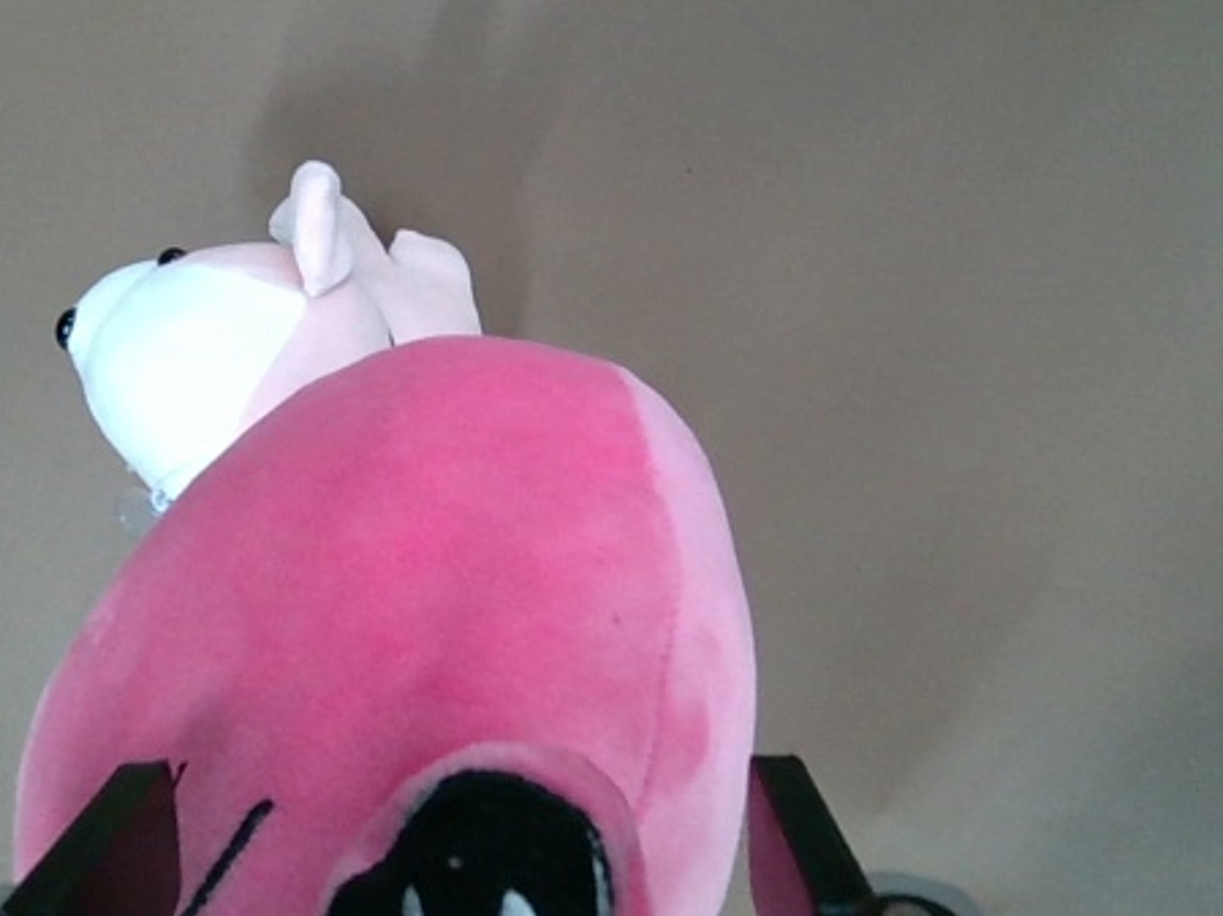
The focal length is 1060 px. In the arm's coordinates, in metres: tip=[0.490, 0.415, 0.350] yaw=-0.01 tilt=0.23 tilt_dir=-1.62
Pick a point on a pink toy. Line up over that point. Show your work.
Pink toy: at (430, 650)
Where the gripper would land: (505, 270)
Gap right in the image: about -0.004 m
Gap up in the image: about 0.023 m (as if seen from straight overhead; perspective puts the point's pixel below the landing spot)
Image right, in the arm's axes = (cos(yaw), sin(yaw)) = (cos(-0.01), sin(-0.01)) = (1.000, -0.010)
Image up, in the arm's axes = (-sin(yaw), cos(yaw)) = (0.010, 1.000)
Move = gap right * image right + gap up * image up = -0.004 * (1.000, -0.010) + 0.023 * (0.010, 1.000) = (-0.004, 0.023) m
Goal = tip + move = (0.490, 0.415) + (-0.004, 0.023) = (0.486, 0.438) m
Length of the move = sqrt((-0.004)^2 + 0.023^2) = 0.023 m
Lined up before moving (within 0.02 m)? 0.023 >= 0.02, so no
